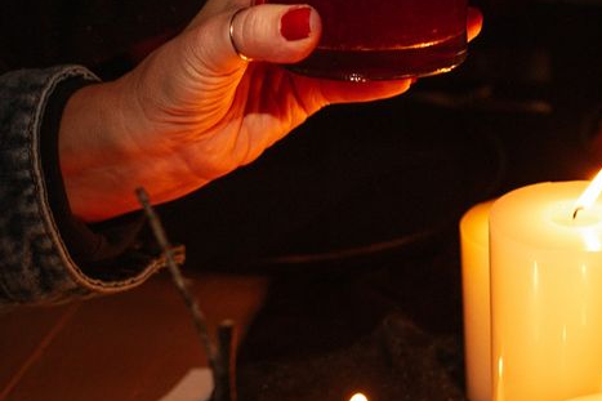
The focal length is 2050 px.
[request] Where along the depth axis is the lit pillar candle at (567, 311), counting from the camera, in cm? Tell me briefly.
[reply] Looks like 77.5 centimetres.
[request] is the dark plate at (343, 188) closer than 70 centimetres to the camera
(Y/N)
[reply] N
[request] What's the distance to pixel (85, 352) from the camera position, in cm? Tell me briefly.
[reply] Depth: 95.6 centimetres.
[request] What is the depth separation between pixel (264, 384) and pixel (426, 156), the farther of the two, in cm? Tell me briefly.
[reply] About 22.3 centimetres further away.
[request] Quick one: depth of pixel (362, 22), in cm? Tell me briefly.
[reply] About 76.0 centimetres.
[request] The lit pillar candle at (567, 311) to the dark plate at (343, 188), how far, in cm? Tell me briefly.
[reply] About 34.1 centimetres, straight-line.
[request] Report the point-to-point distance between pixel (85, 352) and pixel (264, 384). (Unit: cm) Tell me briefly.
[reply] Roughly 9.9 centimetres.
